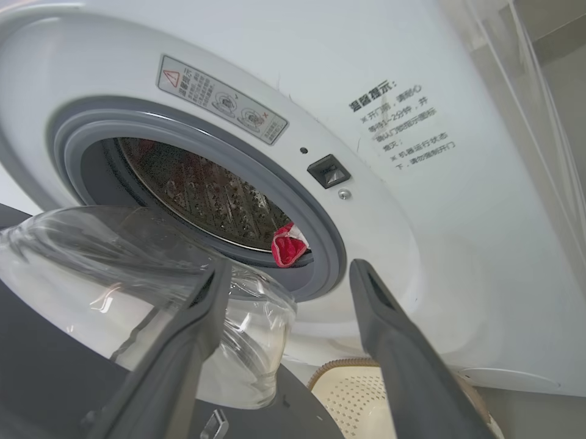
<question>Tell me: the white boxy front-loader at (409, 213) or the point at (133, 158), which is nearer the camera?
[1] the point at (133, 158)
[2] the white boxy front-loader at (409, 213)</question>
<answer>2</answer>
